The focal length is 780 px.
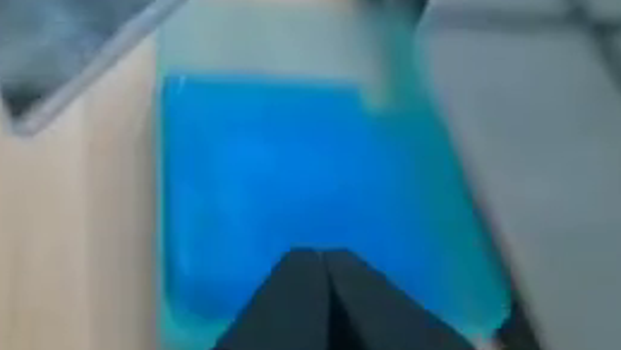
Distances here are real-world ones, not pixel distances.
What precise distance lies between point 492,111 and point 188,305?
63.95 inches

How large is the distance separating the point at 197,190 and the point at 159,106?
0.232 ft

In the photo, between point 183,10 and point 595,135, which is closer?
point 183,10

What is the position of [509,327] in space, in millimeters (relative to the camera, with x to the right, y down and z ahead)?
(118, 91, 482)

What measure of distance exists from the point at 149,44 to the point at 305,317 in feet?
1.67

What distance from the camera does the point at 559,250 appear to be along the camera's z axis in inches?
67.73

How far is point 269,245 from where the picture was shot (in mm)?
446

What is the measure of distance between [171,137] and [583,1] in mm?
2128

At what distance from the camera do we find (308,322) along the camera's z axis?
8.2 centimetres

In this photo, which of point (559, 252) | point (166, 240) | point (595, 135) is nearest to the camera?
point (166, 240)

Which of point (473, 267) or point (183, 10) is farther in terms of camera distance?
point (183, 10)

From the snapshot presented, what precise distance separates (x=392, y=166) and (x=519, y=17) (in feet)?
6.02

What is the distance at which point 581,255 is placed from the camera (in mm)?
1728

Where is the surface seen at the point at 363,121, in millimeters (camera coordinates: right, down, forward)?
(34, -37, 529)

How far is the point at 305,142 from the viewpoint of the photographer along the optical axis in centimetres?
50.3

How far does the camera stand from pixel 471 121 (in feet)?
6.21

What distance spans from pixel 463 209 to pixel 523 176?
141.0 centimetres

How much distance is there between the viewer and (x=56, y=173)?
472mm

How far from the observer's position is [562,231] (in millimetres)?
1756

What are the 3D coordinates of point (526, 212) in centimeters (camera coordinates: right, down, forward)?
(46.7, 8.0, 176.1)

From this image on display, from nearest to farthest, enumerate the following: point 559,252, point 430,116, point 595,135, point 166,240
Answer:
point 166,240 < point 430,116 < point 559,252 < point 595,135

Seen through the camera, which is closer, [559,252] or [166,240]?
[166,240]

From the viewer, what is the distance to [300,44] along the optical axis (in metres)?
0.57
